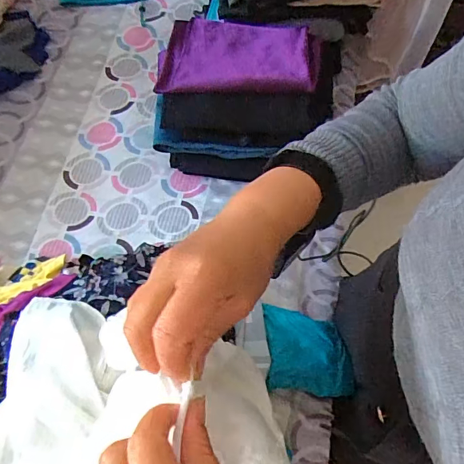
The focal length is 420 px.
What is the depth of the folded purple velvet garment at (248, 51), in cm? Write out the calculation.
Edges: (160, 57), (320, 55)
Physical size ≈ 30.5 cm
Size in pixels = √((320 - 160)² + (57 - 55)²) = 160 px
Depth = focal length · physical size / size in pixels = 420 · 30.5 / 160 = 80.1 cm
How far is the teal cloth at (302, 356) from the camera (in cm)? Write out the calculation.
Edges: (263, 304), (350, 394)
Physical size ≈ 22.6 cm
Size in pixels = √((350 - 263)² + (394 - 304)²) = 125 px
Depth = focal length · physical size / size in pixels = 420 · 22.6 / 125 = 75.9 cm
